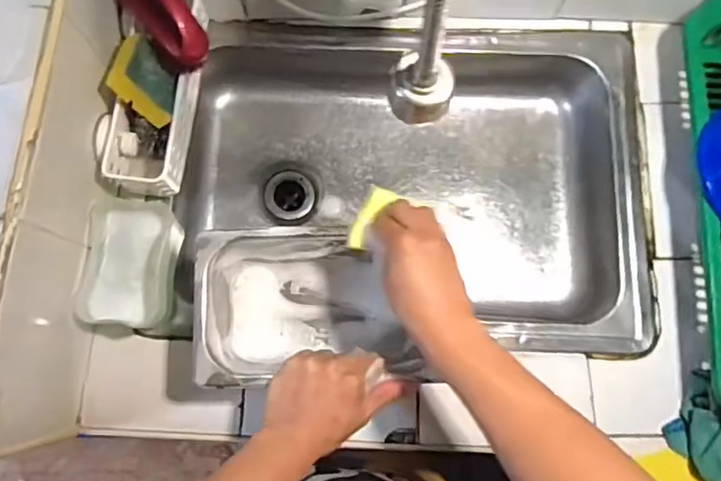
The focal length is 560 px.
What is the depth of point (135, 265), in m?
0.613
